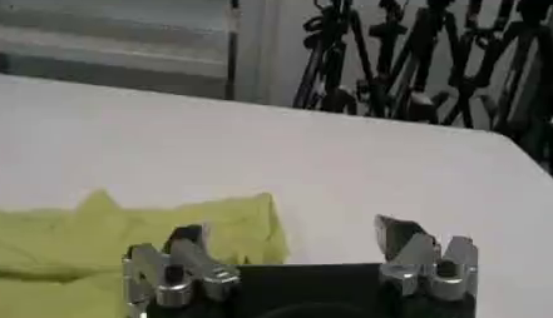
What's the z-distance of point 541,313 from the camera?
1) 14 cm 2) 29 cm 3) 60 cm
2)
How much distance separates the camera from point 358,219?
1) 38 cm 2) 22 cm 3) 63 cm
1)
How much is the distance from point 541,313 to point 260,4?
1) 63 cm 2) 31 cm 3) 258 cm 4) 128 cm
4)
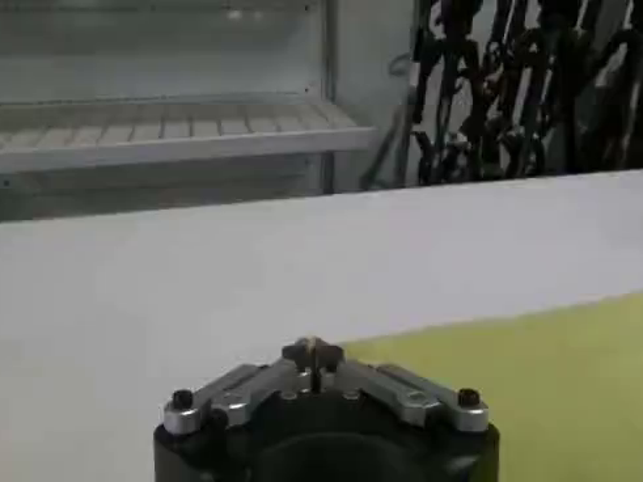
What's the z-distance of point 417,300 from the camera?
1) 29 cm 2) 19 cm
1)
How much distance separates the camera from point 631,352?
1) 16 cm 2) 10 cm 3) 25 cm 4) 40 cm
3)
How much is the distance from point 123,318 to point 417,300?
1) 9 cm 2) 19 cm
2)
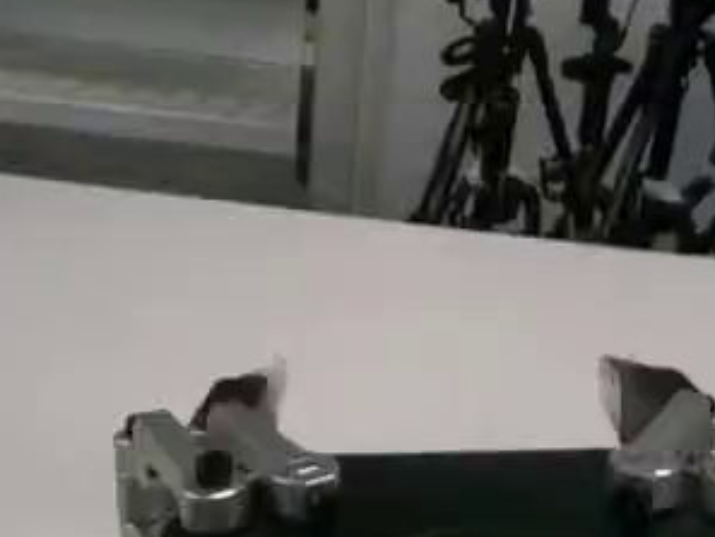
What's the z-distance of point 292,319 from the camera?
1) 95 cm 2) 25 cm 3) 49 cm 4) 186 cm
3)
How much distance separates the camera from point 463,422?
1) 40 cm 2) 24 cm 3) 68 cm 4) 115 cm
1)
How much is the distance from point 22,68 to point 463,422?
1) 218 cm 2) 111 cm
2)
